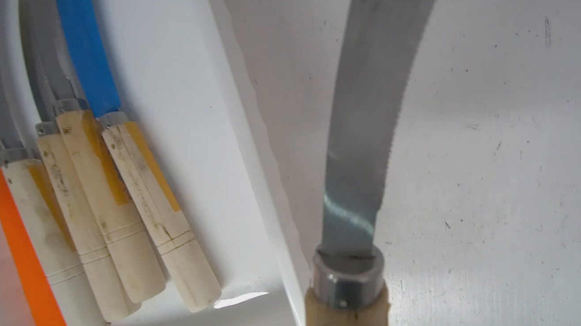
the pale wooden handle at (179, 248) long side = 130 millimeters
